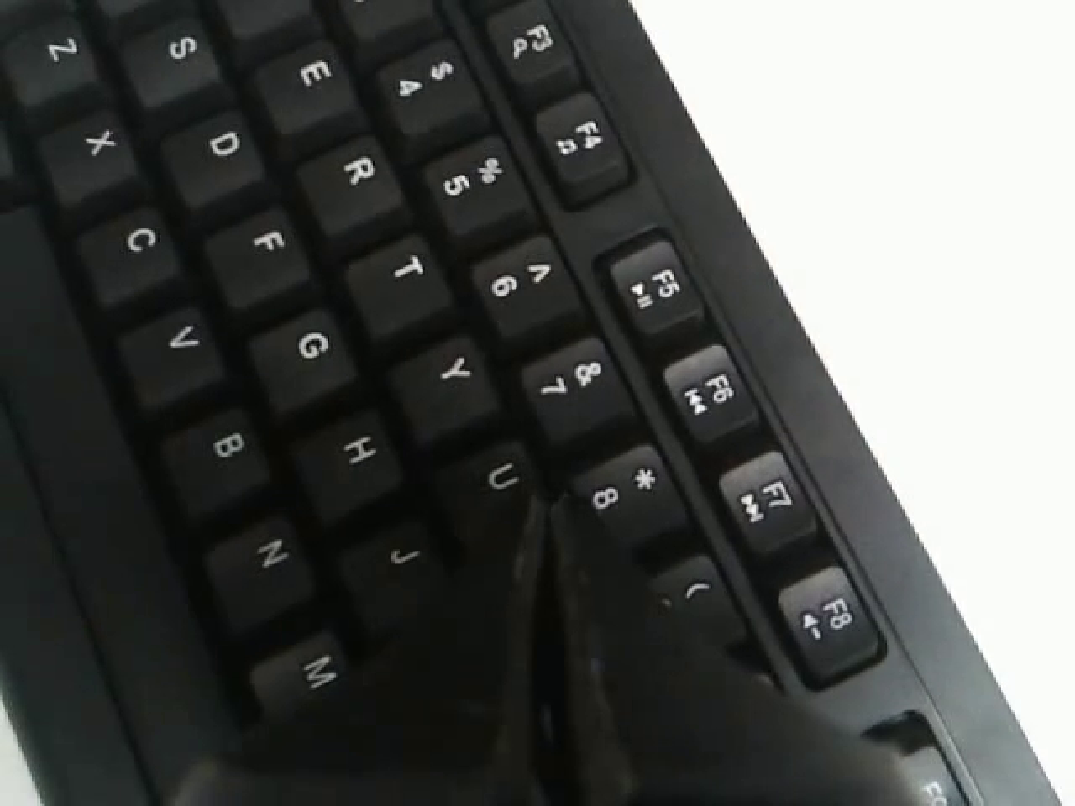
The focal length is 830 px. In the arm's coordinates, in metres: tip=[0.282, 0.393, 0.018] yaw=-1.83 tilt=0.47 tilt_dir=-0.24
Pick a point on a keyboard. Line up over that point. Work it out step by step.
Keyboard: at (372, 272)
Where the gripper would land: (546, 596)
Gap right in the picture: about -0.029 m
Gap up in the picture: about 0.050 m
Picture right, in the arm's axes = (cos(yaw), sin(yaw)) = (cos(-1.83), sin(-1.83)) = (-0.256, -0.967)
Picture up, in the arm's axes = (-sin(yaw), cos(yaw)) = (0.967, -0.256)
Move = gap right * picture right + gap up * picture up = -0.029 * (-0.256, -0.967) + 0.050 * (0.967, -0.256) = (0.056, 0.015) m
Goal = tip + move = (0.282, 0.393) + (0.056, 0.015) = (0.338, 0.408) m
Length of the move = sqrt(0.056^2 + 0.015^2) = 0.058 m
Lined up already (within 0.02 m)? 0.058 >= 0.02, so no
